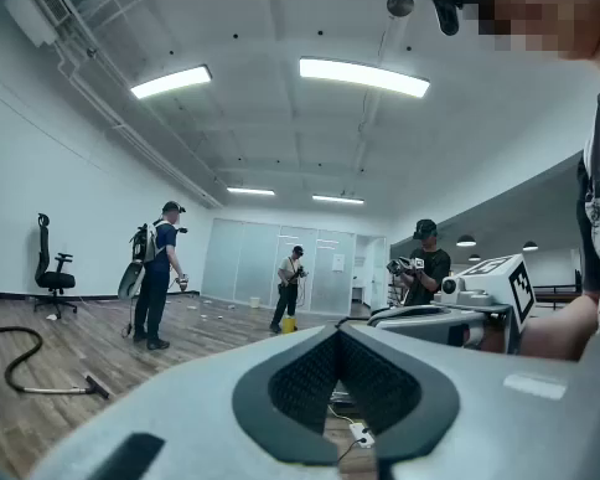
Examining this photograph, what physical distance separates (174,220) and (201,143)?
2916mm

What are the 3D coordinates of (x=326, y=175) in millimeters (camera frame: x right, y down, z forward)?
(639, -1621, 4520)

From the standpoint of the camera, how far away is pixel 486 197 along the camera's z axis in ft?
5.276

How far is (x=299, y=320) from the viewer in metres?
4.083

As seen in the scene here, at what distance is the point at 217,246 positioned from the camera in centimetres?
558.3

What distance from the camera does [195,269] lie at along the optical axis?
5224mm

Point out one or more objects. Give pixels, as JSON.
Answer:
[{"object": "hose", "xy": [15, 364]}]

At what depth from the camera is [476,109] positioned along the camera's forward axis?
1.582 metres

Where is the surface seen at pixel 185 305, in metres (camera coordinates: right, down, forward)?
(-2.537, 1.419, 3.811)

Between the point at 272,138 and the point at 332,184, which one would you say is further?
the point at 332,184

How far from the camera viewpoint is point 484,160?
1610 mm

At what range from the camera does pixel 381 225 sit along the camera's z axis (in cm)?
523.0

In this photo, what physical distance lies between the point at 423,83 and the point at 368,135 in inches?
82.00

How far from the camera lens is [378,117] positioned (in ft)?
8.788

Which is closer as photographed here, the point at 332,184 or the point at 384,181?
the point at 384,181

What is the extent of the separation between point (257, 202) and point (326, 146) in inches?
110.02

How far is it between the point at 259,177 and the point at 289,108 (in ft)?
8.649

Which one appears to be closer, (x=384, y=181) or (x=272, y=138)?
(x=272, y=138)
